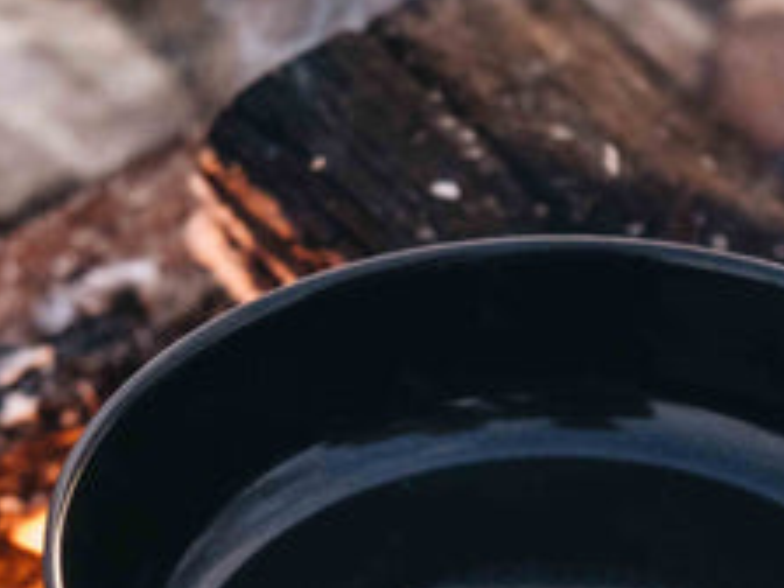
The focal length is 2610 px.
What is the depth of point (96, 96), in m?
0.87
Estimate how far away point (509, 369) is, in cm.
50.8
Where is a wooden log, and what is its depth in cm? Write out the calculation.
Pixel: (477, 138)
Opposite edges: (204, 145), (736, 138)
Span in pixels = sqrt((736 - 204)^2 + (145 - 138)^2) = 532 px
Physical span ≈ 13.2 cm
Depth = focal length * physical span / span in pixels = 2610 * 13.2 / 532 = 64.8 cm
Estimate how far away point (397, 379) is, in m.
0.50
